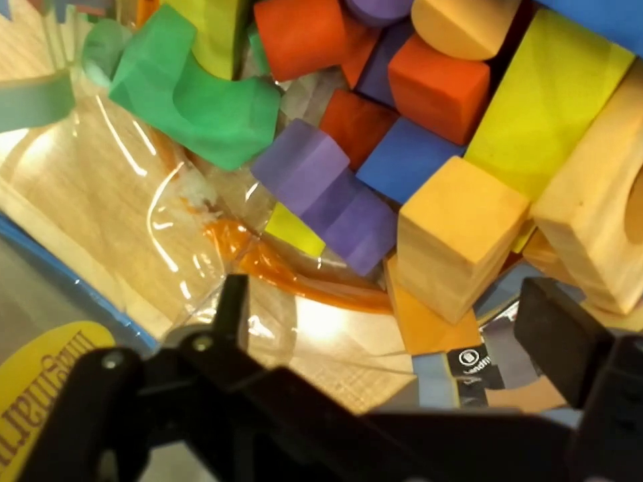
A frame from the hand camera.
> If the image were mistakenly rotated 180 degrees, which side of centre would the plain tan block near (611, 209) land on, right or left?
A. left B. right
A
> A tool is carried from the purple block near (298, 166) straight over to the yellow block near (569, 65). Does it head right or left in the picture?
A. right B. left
A
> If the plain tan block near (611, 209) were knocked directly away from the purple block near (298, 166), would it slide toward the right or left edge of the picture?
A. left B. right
B
